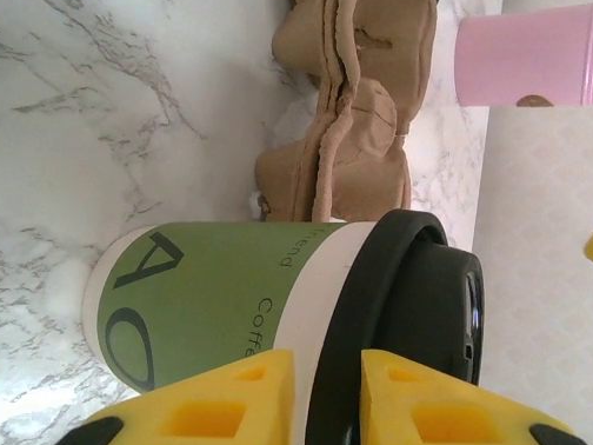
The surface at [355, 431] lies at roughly 0.09 m from the camera.
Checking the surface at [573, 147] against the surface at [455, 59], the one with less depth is the surface at [455, 59].
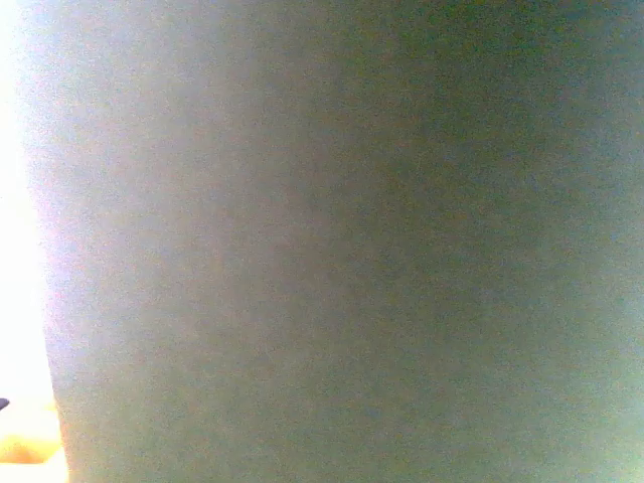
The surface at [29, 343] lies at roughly 0.26 m from the camera.
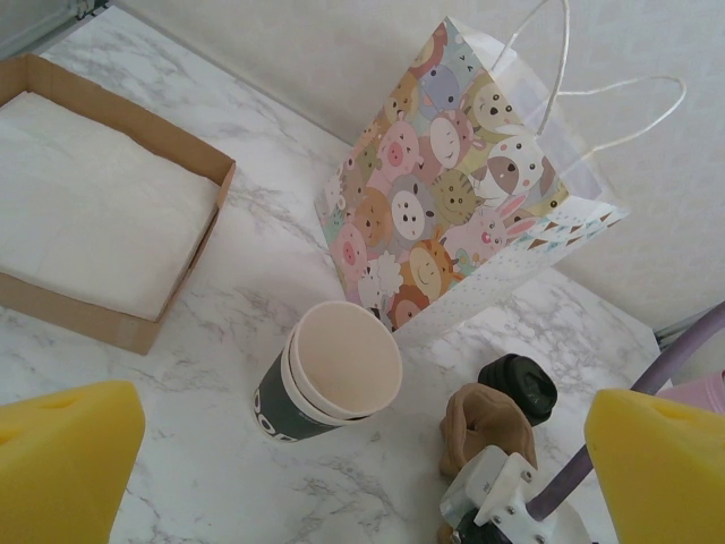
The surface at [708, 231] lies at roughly 0.74 m from the camera.
